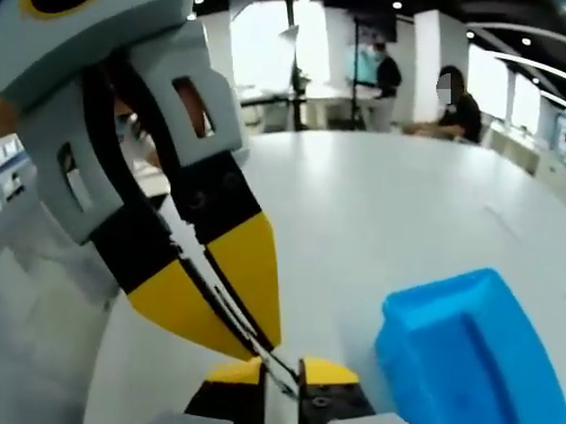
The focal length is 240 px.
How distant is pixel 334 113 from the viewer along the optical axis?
2.17 meters

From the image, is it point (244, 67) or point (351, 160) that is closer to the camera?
point (351, 160)

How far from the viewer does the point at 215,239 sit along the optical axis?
6.7 centimetres

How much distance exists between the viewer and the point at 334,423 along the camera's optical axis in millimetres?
45

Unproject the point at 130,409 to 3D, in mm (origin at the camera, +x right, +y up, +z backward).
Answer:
(-117, -144, -105)

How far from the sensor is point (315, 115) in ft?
7.32

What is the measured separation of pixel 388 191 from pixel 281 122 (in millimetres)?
1588

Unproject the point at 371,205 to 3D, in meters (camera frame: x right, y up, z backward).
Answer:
(0.126, 0.011, -0.328)

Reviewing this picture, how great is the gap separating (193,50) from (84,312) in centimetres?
27.1

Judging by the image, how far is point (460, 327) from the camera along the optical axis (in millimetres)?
150

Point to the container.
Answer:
(478, 379)

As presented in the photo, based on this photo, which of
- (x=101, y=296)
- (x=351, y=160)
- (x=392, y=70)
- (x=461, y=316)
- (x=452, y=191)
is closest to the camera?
(x=461, y=316)

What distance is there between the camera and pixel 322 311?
18.7 cm

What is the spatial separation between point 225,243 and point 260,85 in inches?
34.77

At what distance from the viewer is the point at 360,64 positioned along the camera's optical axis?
4.657 ft

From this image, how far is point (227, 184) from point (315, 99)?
1873 mm

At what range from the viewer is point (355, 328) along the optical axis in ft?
0.56

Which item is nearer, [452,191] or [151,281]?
[151,281]
